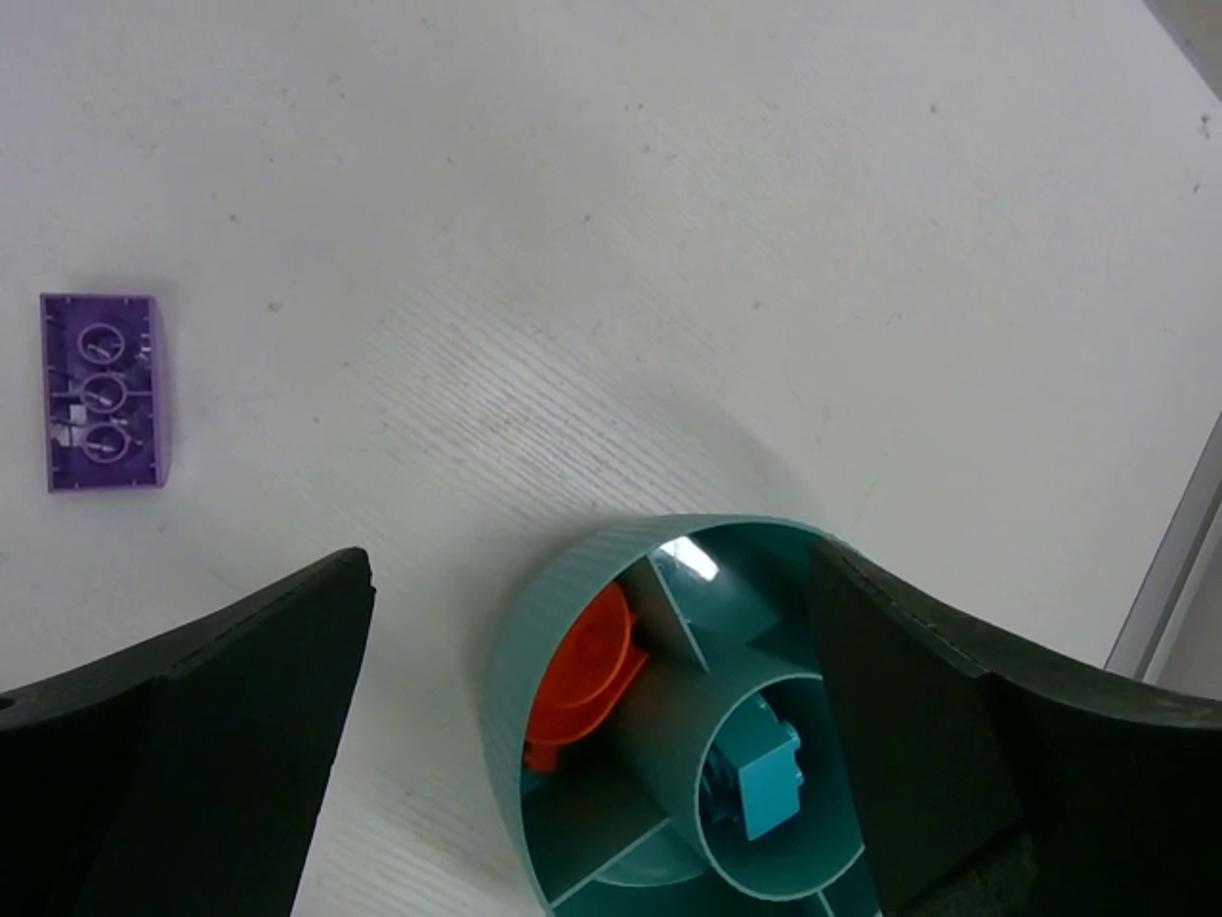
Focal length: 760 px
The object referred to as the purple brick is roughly 0.062 meters long.
